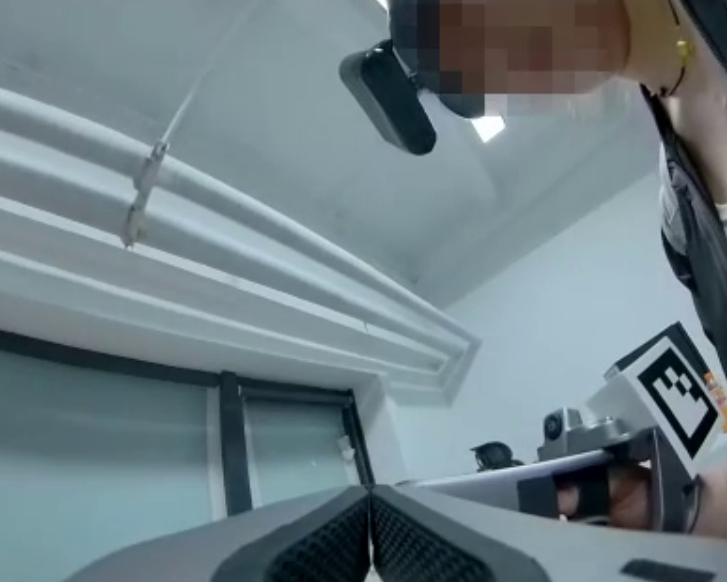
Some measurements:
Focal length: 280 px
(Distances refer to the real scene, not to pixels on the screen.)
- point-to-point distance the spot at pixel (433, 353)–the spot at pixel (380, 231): 4.2 ft
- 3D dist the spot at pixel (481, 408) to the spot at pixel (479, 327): 2.3 ft
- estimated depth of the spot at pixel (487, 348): 7.6 ft
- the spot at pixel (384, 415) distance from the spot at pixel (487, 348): 3.9 ft
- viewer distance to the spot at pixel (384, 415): 5.4 ft
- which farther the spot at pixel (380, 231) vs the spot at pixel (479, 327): The spot at pixel (380, 231)
